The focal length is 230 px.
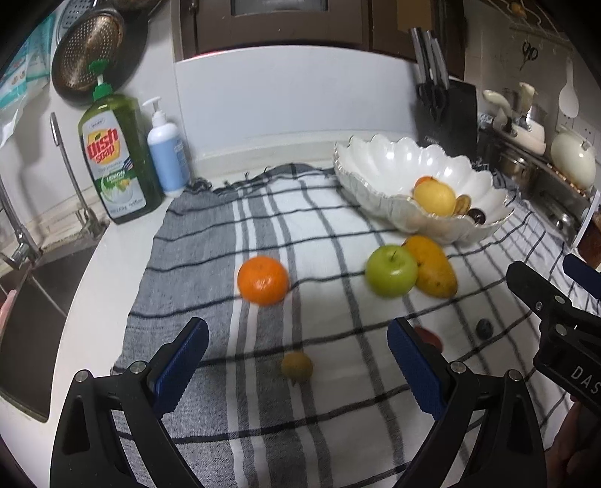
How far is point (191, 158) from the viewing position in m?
0.395

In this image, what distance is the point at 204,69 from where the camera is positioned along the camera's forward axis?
0.285 meters

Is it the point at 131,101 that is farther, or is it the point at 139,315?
the point at 131,101

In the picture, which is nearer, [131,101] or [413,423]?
[413,423]

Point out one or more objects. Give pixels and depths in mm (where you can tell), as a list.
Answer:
- small yellow-brown fruit (296, 367): 146 mm
- mango (432, 271): 190 mm
- white scalloped bowl (387, 169): 381 mm
- pump bottle (167, 154): 313 mm
- green apple (390, 270): 182 mm
- sink (22, 312)

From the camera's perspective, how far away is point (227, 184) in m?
0.387

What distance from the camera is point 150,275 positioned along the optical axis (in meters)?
0.224

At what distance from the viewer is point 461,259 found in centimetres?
23.6

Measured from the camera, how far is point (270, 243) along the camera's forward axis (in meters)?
0.269

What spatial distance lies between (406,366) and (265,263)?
0.142 meters

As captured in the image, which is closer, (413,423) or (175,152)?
(413,423)

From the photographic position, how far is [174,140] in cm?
30.9

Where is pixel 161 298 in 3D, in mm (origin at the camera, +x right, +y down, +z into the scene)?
(-142, 46, 207)

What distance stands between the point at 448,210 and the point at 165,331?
13.64 inches

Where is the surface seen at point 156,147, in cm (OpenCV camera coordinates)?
(-23.2, -17.6, 29.7)

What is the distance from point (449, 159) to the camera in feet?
1.136

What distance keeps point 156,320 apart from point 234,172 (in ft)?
1.080

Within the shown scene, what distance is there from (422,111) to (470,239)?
35.4cm
